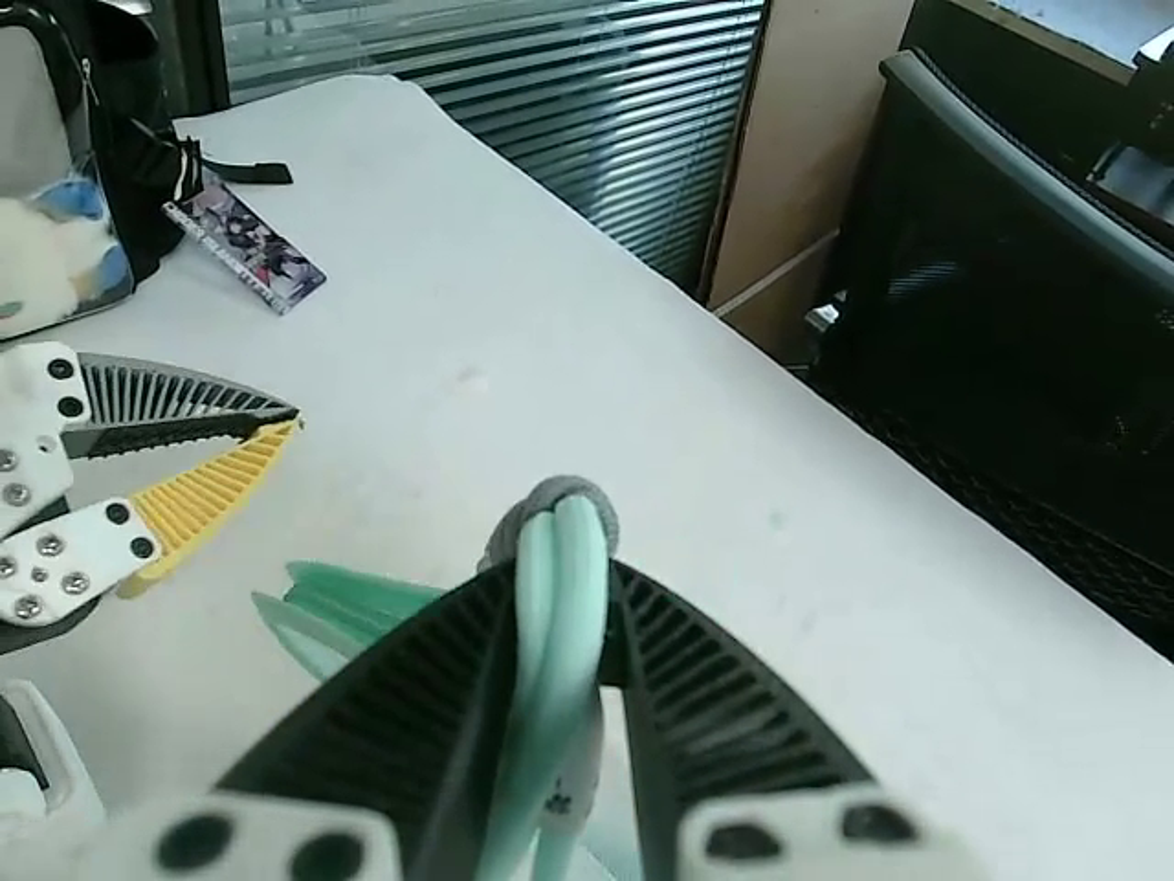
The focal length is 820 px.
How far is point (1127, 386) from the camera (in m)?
0.555
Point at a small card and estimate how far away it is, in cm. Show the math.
Pixel: (259, 256)
Endpoints: (195, 199), (305, 298)
Apparent size = sqrt((305 - 195)^2 + (298 - 199)^2) = 148 px
Actual size: about 9.5 cm
Depth = focal length * actual size / apparent size = 820 * 9.5 / 148 = 52.6 cm
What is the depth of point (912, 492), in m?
0.555
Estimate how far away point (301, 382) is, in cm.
51.8
